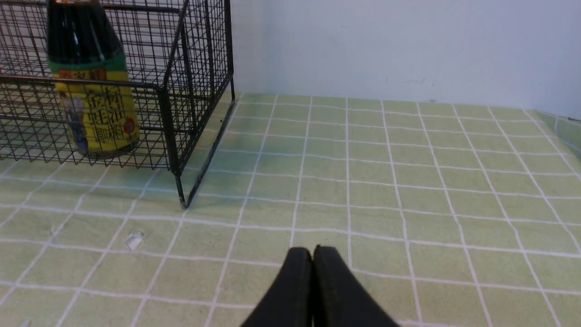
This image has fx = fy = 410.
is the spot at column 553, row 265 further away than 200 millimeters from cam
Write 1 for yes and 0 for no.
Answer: 1
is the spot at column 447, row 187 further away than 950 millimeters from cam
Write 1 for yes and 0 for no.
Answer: 0
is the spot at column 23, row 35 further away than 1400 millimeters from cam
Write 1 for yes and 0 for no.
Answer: 0
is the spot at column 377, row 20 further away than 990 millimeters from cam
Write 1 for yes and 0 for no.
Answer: 0
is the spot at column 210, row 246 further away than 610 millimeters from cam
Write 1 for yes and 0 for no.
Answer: 0
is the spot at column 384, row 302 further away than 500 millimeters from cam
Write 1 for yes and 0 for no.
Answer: 0
